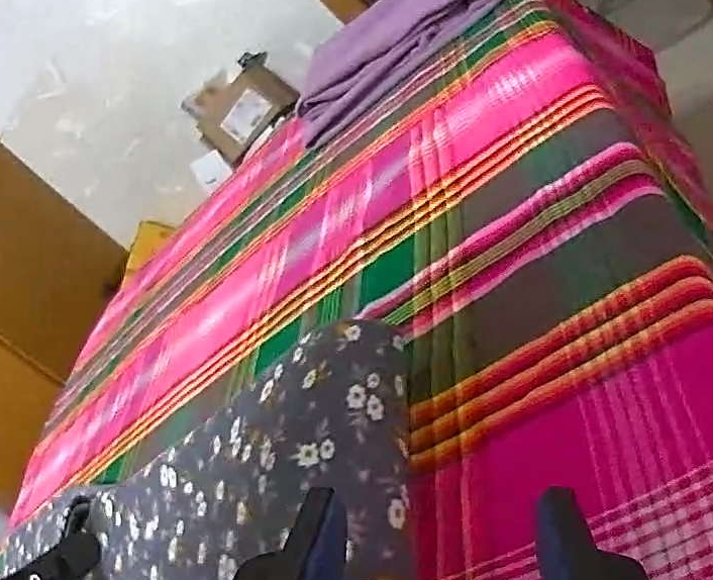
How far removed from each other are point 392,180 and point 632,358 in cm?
23.4

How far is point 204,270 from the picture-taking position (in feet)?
1.940

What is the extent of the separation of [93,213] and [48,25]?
0.590 m

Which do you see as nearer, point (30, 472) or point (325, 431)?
point (325, 431)

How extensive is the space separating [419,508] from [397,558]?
1.22 inches

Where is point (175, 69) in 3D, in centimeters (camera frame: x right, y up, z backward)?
(-48.4, 57.5, -151.7)

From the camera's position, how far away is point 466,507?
0.173 m

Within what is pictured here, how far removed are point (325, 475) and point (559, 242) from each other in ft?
0.390

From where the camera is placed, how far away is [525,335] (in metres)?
0.202

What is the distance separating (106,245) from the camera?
180.7 cm

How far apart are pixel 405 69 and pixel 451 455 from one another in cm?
41.1

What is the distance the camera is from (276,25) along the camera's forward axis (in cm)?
145.1

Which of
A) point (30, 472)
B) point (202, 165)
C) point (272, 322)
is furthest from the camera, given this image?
point (202, 165)

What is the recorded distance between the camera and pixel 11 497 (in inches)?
62.84

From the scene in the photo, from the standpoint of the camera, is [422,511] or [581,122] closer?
[422,511]

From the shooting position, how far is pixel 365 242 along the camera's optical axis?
1.135ft

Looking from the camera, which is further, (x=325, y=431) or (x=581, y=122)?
(x=581, y=122)

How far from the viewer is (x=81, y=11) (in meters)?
1.418

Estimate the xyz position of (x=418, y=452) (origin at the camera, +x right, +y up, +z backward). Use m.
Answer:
(0.020, -0.055, -0.205)

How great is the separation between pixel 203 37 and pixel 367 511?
60.40 inches

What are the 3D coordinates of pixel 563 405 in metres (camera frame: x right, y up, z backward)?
(0.059, -0.033, -0.171)

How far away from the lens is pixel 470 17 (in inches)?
19.51

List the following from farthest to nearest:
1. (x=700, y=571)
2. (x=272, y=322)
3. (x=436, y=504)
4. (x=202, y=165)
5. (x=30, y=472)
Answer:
(x=202, y=165)
(x=30, y=472)
(x=272, y=322)
(x=436, y=504)
(x=700, y=571)
